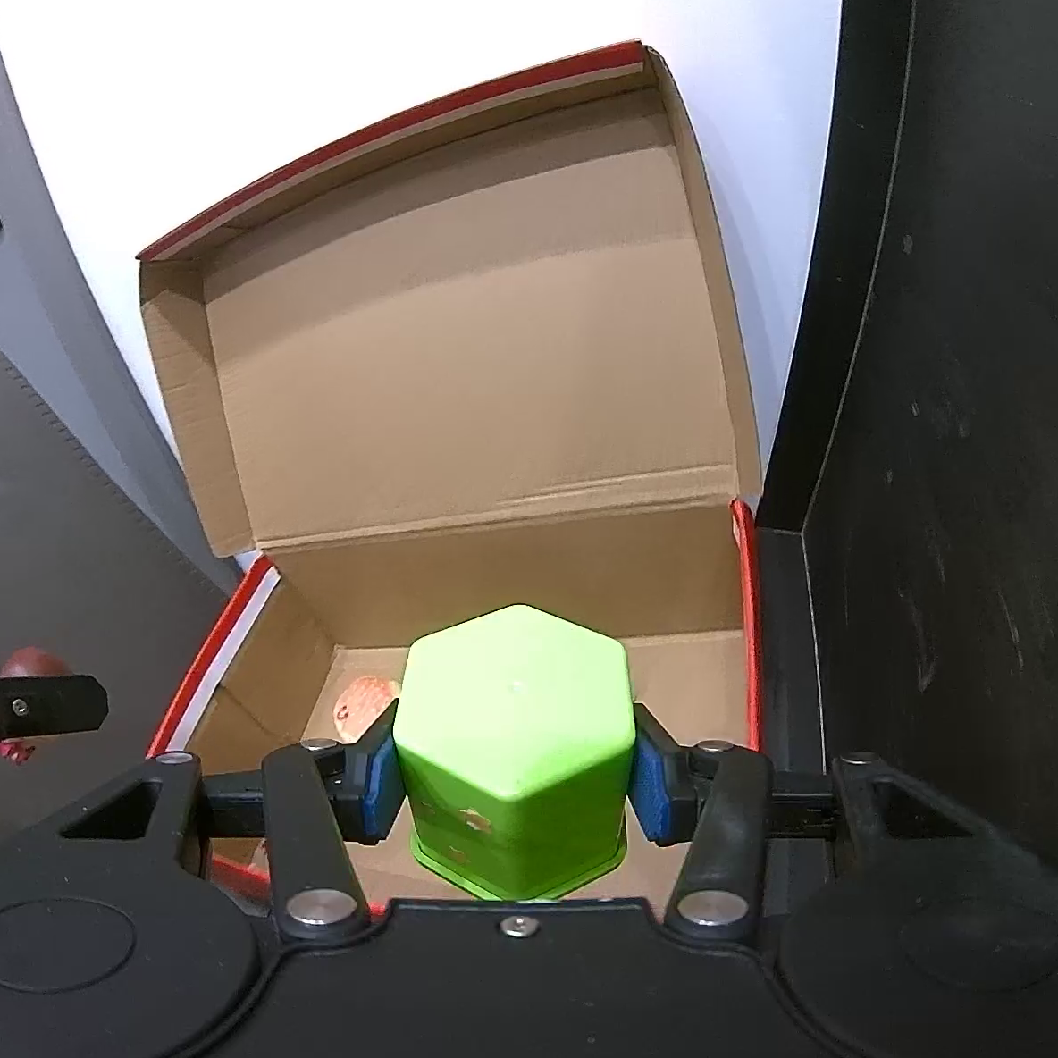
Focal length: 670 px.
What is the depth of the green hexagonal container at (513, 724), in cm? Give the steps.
Actual size ≈ 4.0 cm
Edge pixels: (398, 752), (632, 752)
Size in the image = 632 - 398 = 234 px
Depth = focal length · actual size / size in the image = 670 · 4.0 / 234 = 11.5 cm
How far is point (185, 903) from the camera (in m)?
0.05
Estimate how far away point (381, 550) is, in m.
0.38
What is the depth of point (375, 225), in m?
0.31
